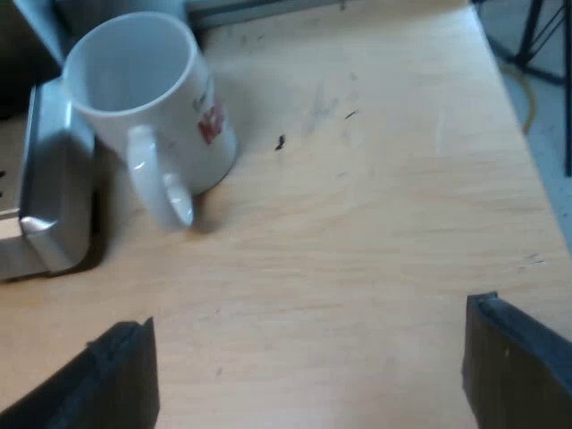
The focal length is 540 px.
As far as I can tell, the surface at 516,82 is 50.1 in from the camera.
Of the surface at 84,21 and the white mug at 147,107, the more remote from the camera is the surface at 84,21.
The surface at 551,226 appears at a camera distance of 12.9 in.
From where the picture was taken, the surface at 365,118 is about 15.3 in away.
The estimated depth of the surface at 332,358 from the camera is 12.3 in.
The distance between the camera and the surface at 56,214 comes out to 13.0 in.
